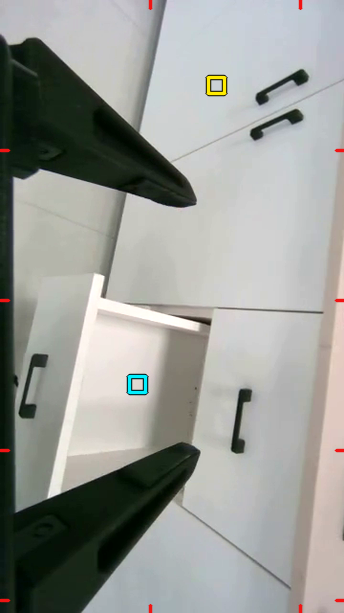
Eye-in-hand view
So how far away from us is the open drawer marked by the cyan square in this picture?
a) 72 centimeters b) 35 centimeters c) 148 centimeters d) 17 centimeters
a
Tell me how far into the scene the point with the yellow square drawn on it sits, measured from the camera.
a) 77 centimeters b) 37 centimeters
a
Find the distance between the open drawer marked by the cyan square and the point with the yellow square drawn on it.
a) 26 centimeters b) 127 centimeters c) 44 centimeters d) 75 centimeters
d
